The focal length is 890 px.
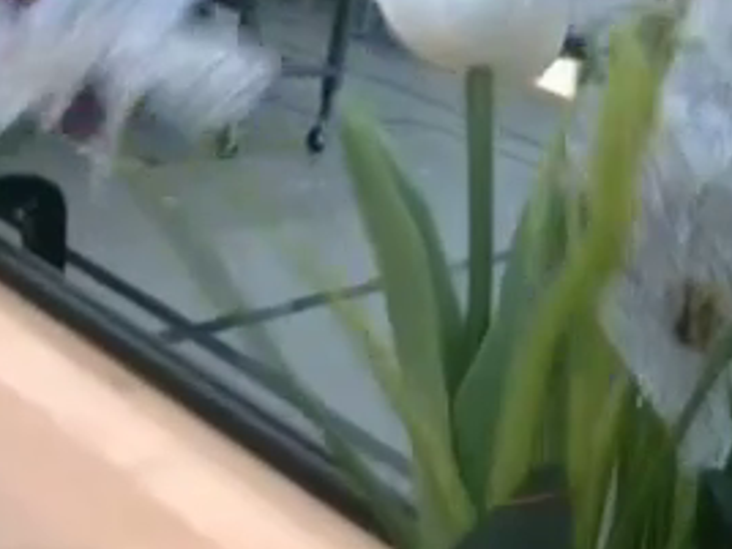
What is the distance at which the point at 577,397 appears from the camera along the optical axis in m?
0.111

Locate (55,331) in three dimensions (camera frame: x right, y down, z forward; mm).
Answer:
(-192, 38, 610)

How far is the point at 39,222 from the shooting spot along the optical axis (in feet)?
2.445

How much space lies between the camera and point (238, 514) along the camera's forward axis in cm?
46.8

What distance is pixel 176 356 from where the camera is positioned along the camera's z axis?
573 millimetres

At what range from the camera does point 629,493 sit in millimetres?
107

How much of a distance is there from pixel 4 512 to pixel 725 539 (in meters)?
0.424

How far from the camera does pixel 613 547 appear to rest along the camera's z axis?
4.25 inches

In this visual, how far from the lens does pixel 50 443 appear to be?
1.639 ft

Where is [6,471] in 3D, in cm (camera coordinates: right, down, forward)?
(-17.4, 9.9, 47.4)

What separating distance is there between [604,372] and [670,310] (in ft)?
0.039

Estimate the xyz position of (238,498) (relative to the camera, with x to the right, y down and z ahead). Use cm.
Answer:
(-6.5, 11.9, 48.0)

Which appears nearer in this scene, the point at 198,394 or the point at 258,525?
the point at 258,525

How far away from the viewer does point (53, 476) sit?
0.475m

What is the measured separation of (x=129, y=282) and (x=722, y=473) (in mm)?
2550

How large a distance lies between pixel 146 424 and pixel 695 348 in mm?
463

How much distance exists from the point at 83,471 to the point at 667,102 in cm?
43.7

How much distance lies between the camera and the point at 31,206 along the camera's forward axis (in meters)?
0.736
